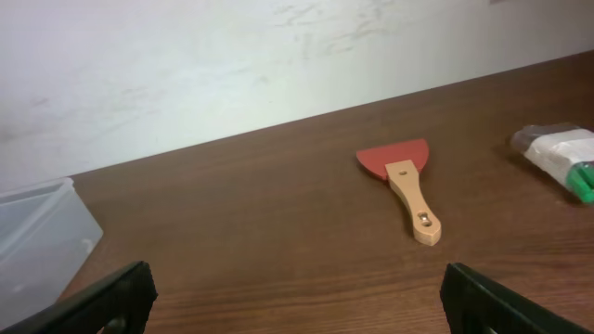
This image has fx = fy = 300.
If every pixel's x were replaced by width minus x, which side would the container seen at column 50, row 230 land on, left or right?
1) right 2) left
1
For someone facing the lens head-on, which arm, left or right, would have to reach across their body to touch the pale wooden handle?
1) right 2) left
1
